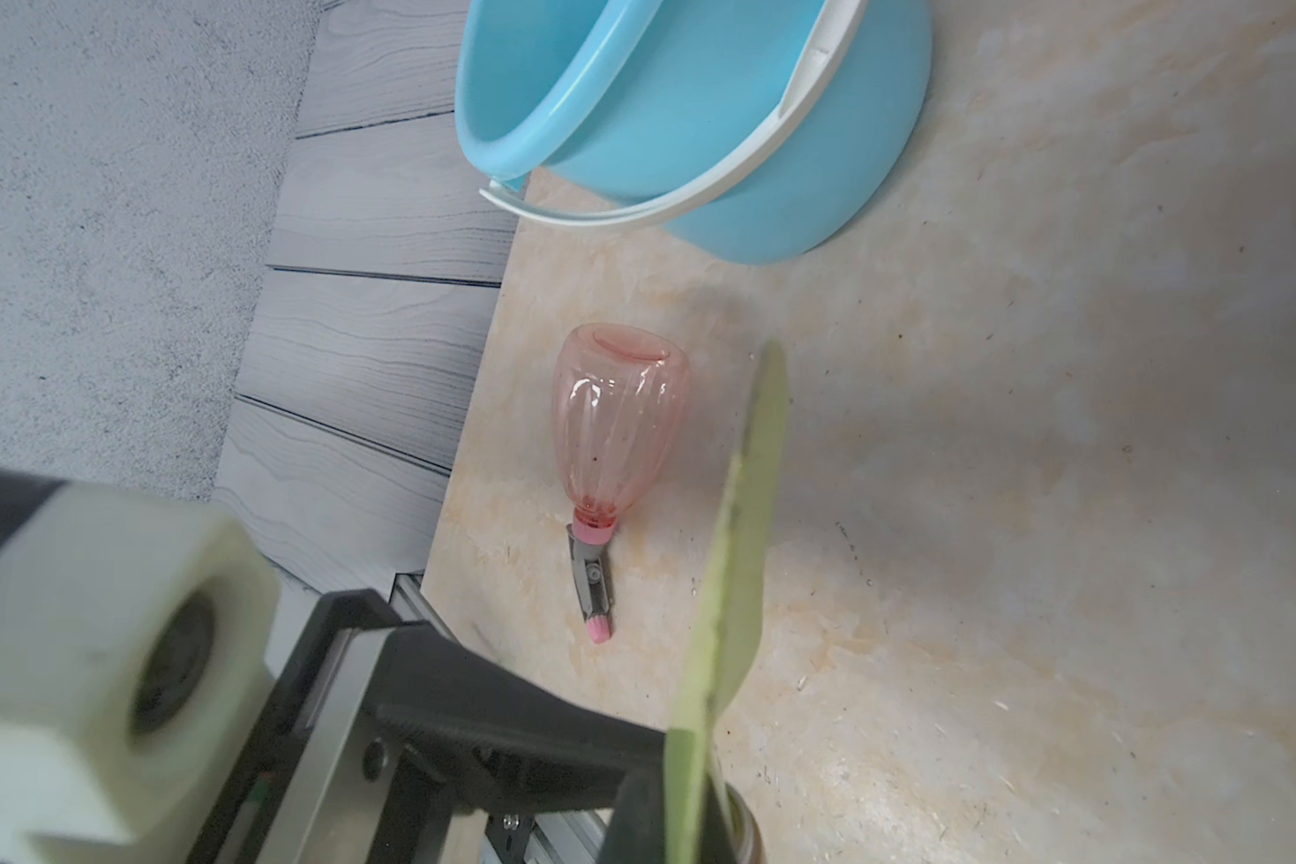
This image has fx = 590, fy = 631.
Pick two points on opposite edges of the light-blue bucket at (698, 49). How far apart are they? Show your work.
Real span ~ 23.3 cm
Opposite edges: (458, 72), (928, 72)
Apparent span = 928 - 458 = 470 px
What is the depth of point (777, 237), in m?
0.313
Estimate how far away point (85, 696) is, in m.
0.062
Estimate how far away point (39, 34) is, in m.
0.476
